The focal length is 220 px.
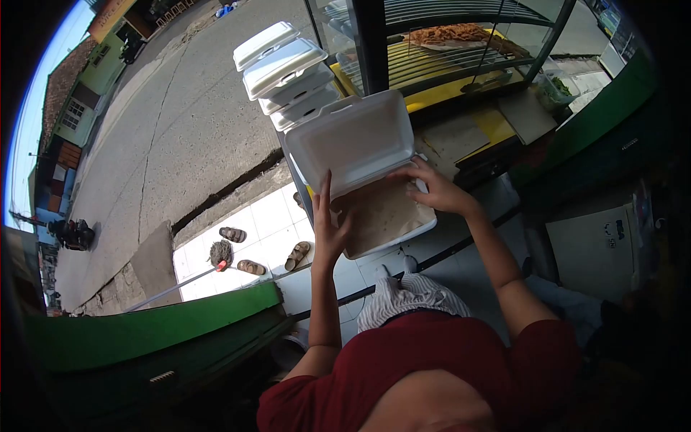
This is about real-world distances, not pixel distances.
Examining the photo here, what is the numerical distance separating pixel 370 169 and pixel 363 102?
4.67 inches

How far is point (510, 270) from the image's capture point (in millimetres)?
324

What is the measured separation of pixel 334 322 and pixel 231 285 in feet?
5.043

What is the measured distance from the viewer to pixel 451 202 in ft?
1.074

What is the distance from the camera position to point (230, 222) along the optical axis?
1.675 metres

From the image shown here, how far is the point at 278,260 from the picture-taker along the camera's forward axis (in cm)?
153.9

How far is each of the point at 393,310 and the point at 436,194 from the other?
28.1cm

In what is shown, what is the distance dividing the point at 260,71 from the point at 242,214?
1.474 m

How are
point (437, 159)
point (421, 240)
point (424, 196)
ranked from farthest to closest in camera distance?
point (421, 240), point (437, 159), point (424, 196)

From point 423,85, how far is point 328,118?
0.323 metres

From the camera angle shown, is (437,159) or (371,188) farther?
(437,159)

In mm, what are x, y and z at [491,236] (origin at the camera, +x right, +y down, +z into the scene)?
(258, 41, 325)

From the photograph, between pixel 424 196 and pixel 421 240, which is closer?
pixel 424 196

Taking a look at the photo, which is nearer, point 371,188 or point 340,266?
point 371,188

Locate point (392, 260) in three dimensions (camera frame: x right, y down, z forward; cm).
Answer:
(30.0, 30.0, 135.2)

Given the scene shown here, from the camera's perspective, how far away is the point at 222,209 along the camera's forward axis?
1.747 m

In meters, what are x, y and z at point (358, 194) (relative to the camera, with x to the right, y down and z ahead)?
(0.024, -0.033, 0.401)

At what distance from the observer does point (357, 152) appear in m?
0.358

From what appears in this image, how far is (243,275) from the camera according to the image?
1.555 meters

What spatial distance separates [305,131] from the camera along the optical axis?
0.317m

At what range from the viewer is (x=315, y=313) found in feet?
1.264

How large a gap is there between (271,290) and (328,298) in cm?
114.5

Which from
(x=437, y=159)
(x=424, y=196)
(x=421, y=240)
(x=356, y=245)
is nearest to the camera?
(x=424, y=196)
